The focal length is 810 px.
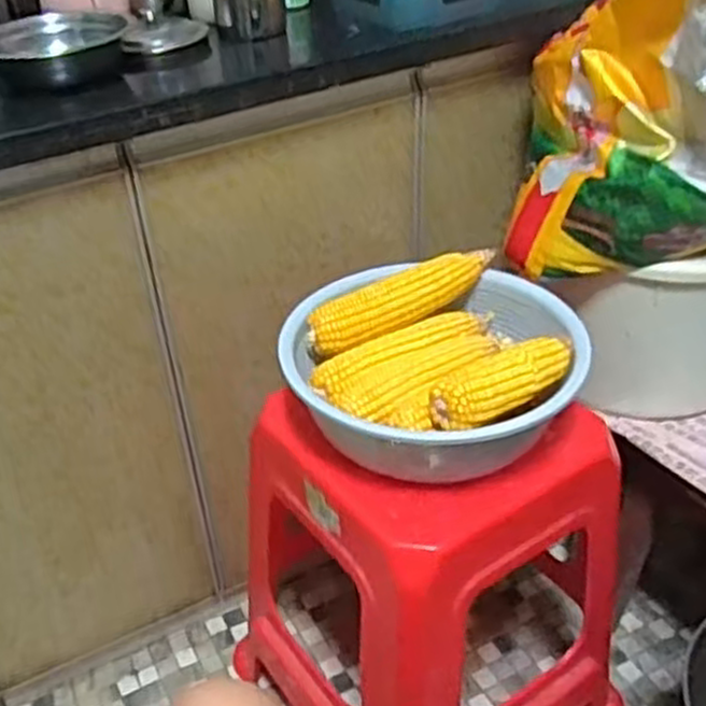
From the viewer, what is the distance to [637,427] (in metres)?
0.965

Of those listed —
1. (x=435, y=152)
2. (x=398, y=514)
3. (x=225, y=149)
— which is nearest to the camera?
(x=398, y=514)

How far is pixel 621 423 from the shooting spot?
3.185ft

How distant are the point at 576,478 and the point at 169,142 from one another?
0.520m

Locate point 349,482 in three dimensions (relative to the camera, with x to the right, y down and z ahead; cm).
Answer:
(-0.4, 12.5, 78.1)

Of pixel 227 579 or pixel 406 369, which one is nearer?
pixel 406 369

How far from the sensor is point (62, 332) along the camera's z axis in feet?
2.766

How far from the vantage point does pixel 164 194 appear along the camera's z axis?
832mm

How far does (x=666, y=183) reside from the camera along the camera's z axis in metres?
0.809

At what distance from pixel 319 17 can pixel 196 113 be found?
0.436 meters

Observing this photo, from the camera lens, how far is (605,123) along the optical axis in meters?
0.854

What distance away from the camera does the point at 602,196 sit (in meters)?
0.836

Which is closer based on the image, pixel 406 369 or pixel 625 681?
pixel 406 369

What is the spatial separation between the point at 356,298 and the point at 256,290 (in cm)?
17.2

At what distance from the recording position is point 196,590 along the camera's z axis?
1.152 meters

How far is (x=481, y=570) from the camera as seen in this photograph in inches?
30.23

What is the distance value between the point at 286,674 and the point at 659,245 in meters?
0.644

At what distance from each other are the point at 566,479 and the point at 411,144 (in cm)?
42.5

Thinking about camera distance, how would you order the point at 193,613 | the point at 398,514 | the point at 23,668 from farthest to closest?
the point at 193,613
the point at 23,668
the point at 398,514

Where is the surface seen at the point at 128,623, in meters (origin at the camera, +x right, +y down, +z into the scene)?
(-0.329, 0.397, 1.154)

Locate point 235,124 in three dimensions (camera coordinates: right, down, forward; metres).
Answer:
(-0.122, -0.235, 0.833)

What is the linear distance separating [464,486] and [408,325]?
0.601 feet
